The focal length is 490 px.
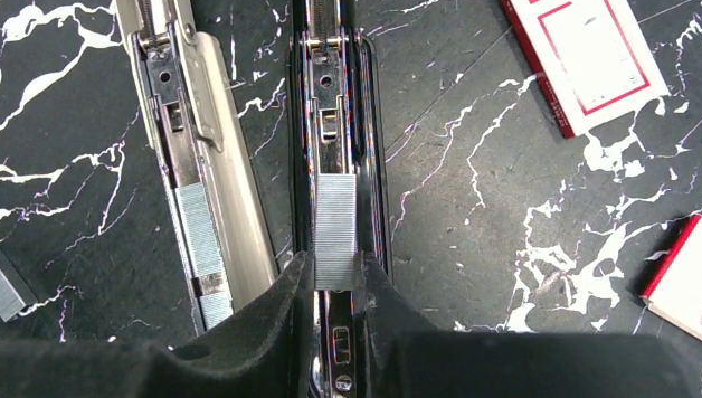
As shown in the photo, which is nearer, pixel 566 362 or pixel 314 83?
pixel 566 362

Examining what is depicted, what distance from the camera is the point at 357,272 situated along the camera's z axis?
0.425ft

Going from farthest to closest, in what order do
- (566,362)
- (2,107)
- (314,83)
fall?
1. (2,107)
2. (314,83)
3. (566,362)

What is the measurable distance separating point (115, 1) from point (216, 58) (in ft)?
0.133

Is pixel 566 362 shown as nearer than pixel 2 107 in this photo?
Yes

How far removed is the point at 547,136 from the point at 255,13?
131 millimetres

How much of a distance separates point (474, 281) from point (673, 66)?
0.117 metres

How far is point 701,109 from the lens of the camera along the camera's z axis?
7.45 inches

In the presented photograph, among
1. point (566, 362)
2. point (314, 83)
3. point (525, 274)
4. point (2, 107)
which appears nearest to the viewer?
point (566, 362)

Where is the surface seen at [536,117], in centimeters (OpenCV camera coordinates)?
(7.5, -3.3, 19.5)

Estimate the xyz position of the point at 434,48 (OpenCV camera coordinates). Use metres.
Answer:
(0.034, -0.062, 0.199)

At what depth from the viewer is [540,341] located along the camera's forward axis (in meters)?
0.034

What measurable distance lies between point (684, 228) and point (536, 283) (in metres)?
0.060

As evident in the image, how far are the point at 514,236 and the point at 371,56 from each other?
0.306ft

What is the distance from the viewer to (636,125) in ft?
0.628

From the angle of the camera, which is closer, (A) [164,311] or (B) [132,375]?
(B) [132,375]

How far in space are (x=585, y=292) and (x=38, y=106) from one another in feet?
0.808

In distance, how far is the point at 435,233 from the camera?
0.652 feet

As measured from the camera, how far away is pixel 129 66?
21.1 centimetres

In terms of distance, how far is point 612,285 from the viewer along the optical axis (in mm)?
192

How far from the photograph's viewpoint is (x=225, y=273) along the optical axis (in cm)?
17.9

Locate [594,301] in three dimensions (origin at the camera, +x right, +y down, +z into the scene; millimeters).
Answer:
(98, 41, 193)

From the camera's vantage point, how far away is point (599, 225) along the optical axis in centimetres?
19.3
